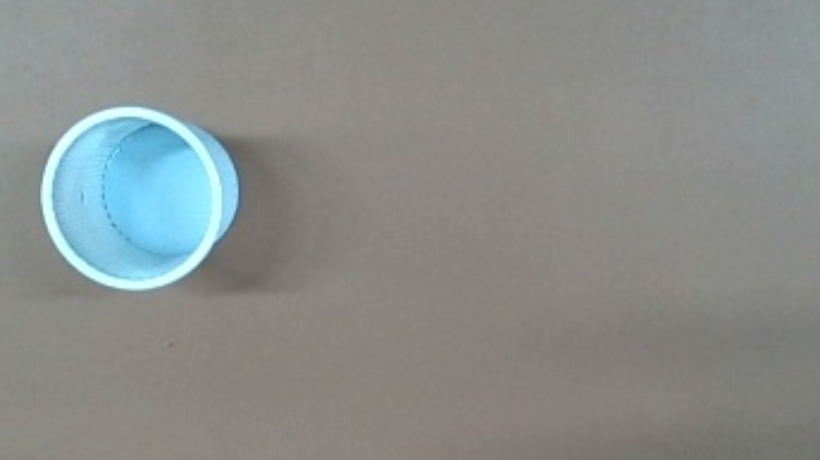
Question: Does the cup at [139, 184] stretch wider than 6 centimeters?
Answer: Yes

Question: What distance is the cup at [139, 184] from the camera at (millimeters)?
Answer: 545 millimeters

